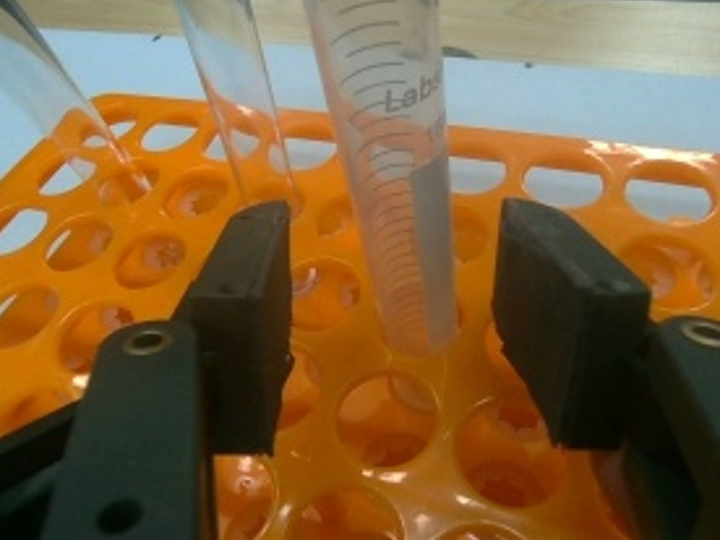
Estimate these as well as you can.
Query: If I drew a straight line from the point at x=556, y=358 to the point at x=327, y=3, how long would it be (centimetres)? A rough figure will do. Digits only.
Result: 5
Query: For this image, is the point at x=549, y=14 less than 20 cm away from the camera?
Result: no
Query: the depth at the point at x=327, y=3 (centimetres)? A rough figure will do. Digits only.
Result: 6
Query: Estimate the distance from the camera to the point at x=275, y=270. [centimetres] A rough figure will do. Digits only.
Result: 8
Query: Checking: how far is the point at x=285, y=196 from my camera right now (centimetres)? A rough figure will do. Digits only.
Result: 14
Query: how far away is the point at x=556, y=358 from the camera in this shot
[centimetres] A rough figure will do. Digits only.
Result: 8
